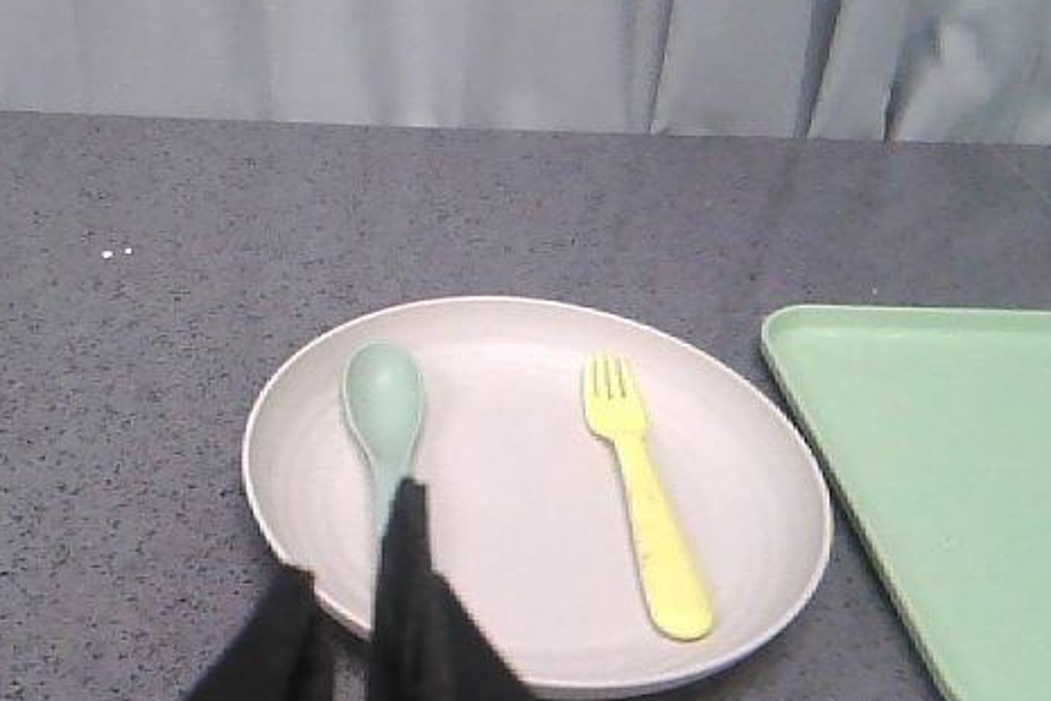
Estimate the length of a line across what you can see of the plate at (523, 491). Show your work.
Actual span ≈ 21.9 cm
Edges: (259, 399), (815, 584)
Apparent span = √((815 − 259)² + (584 − 399)²) = 586 px
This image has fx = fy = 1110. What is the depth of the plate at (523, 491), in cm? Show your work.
Distance from the camera = focal length × actual span ÷ apparent span = 1110 × 21.9 ÷ 586 = 41.5 cm
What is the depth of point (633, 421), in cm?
48.1
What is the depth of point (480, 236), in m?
0.633
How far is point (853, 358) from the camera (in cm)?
54.5
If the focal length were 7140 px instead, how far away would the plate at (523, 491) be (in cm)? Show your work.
Distance from the camera = focal length × actual span ÷ apparent span = 7140 × 21.9 ÷ 586 = 266.8 cm
